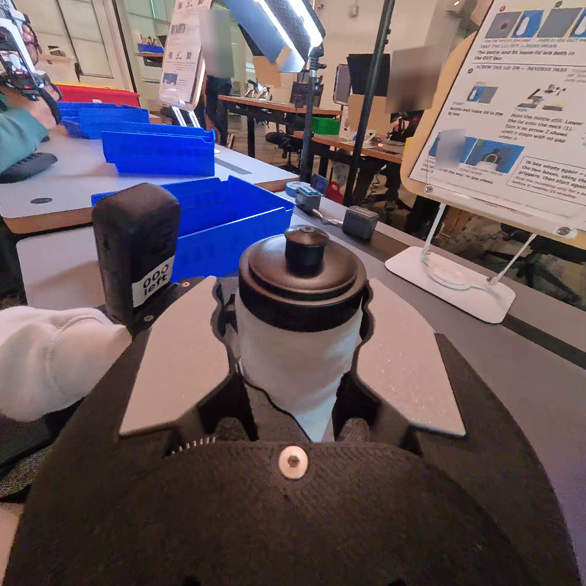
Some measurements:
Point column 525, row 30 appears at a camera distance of 336 mm.
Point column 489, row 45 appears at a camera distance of 362 mm.
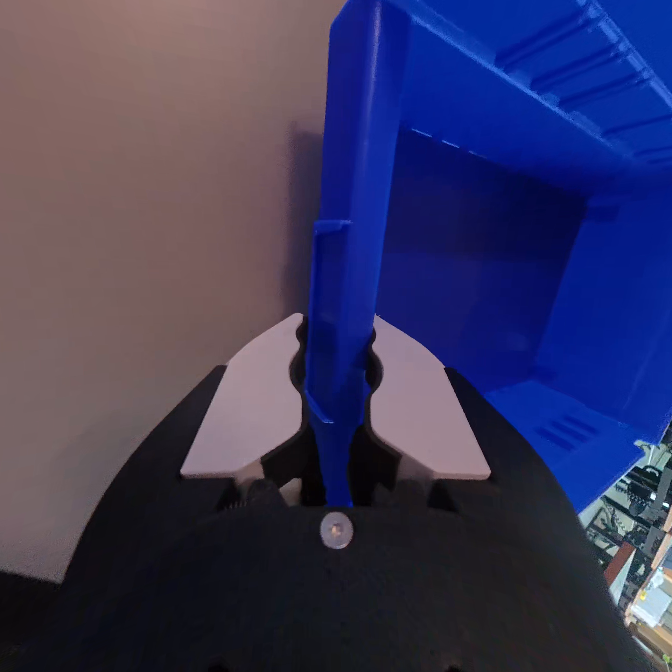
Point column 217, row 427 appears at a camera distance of 73 mm.
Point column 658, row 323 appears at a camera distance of 223 mm.
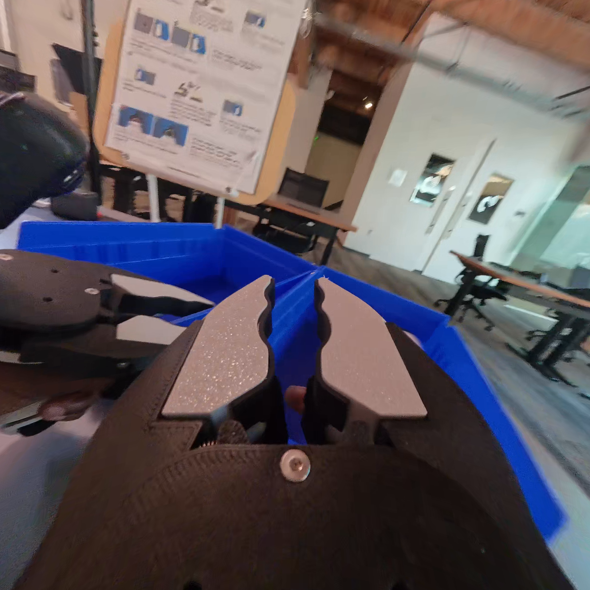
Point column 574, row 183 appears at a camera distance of 4019 mm.
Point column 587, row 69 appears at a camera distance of 3178 mm.
